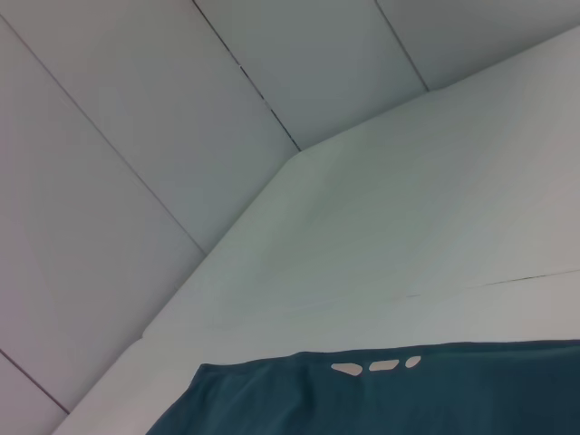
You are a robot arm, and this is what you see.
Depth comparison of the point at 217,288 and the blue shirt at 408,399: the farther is the point at 217,288.
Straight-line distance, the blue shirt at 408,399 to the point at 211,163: 86.4 cm.
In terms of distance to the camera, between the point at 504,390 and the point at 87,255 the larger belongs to the point at 87,255.
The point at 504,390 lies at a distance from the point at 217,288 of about 63.7 cm.
